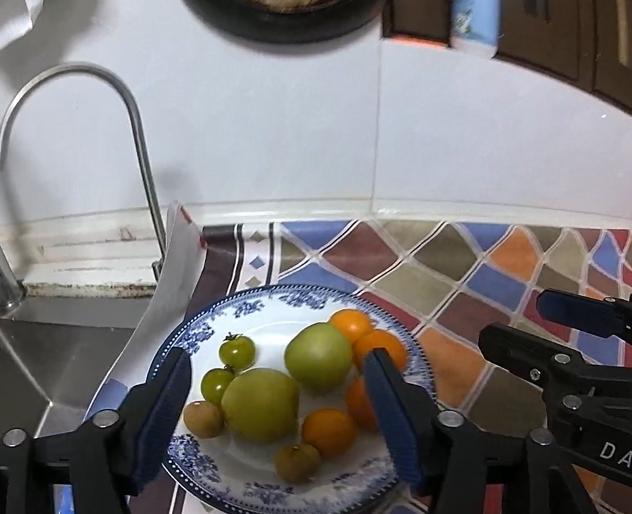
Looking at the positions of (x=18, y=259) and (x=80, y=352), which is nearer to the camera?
(x=80, y=352)

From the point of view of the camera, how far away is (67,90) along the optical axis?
271 mm

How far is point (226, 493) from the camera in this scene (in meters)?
0.16

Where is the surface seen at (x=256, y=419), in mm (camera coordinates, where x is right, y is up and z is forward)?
(-34, -96, 179)

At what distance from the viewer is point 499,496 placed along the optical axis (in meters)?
0.16

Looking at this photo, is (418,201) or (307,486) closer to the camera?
(307,486)

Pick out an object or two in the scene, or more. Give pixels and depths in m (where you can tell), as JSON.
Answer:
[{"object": "white sheet", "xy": [172, 290], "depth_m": 0.281}, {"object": "colourful tiled mat", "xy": [471, 278], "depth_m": 0.361}, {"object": "bottle", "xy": [474, 0]}, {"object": "blue-and-white plate", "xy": [281, 510], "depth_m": 0.150}]

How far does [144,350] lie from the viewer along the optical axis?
235mm

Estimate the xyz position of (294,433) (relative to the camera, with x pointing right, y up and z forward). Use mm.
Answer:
(-12, -117, 201)

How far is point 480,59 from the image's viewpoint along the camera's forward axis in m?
0.30

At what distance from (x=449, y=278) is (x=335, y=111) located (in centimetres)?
21.9

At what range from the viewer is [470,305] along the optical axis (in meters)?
0.32

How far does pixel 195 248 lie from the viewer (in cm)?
34.6

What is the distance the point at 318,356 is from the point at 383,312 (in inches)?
4.00

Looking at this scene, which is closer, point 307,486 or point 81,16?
point 307,486

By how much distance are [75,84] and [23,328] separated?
0.30 metres

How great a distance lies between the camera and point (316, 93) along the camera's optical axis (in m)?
0.32

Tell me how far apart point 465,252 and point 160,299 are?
0.34 metres
